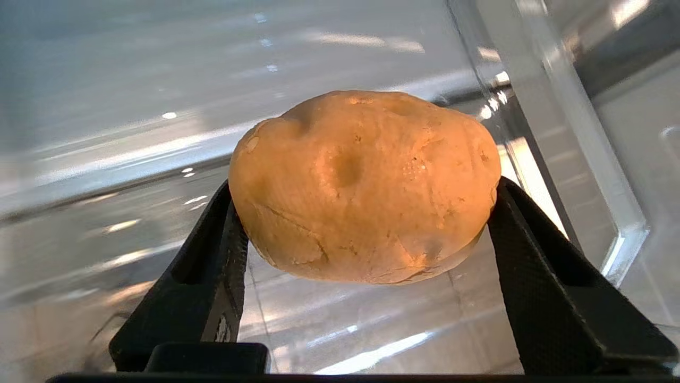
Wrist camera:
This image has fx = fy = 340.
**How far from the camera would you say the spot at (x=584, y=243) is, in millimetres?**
roughly 266 mm

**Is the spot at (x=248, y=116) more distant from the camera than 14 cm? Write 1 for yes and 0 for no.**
1

